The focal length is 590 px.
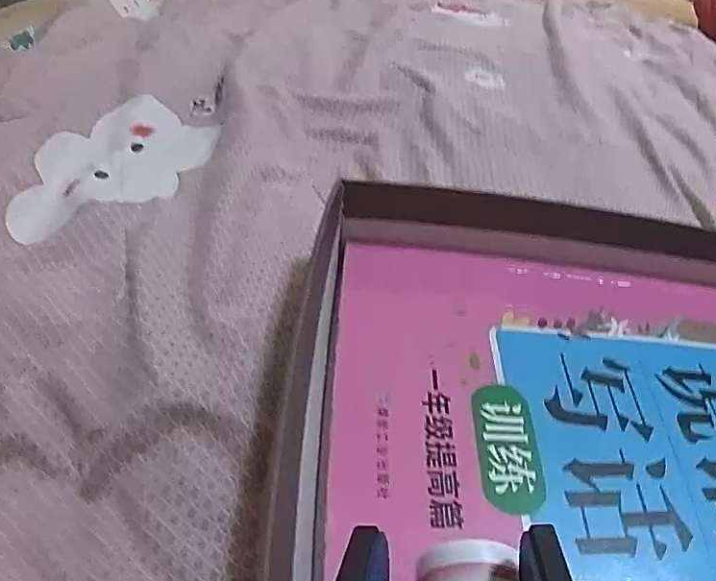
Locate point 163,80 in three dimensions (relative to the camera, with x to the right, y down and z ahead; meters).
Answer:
(-0.143, -0.154, 0.392)

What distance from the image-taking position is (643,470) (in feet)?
0.553

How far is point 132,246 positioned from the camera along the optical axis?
0.246 metres

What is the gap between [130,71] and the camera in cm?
39.8

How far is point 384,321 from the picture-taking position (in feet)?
0.712

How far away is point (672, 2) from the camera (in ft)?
3.986

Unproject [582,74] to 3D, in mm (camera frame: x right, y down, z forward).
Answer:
(196, -206, 491)

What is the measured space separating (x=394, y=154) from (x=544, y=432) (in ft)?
0.698

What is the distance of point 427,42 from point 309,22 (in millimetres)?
112

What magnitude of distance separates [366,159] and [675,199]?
7.69 inches

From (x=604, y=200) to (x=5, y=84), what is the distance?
0.428m

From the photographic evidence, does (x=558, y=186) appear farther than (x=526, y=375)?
Yes

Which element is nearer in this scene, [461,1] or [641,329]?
[641,329]

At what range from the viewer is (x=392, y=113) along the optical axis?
0.385m

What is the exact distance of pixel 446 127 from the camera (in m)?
0.372

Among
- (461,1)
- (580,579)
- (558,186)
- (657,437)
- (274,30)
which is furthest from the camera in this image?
(461,1)

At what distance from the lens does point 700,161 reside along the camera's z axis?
0.395 meters
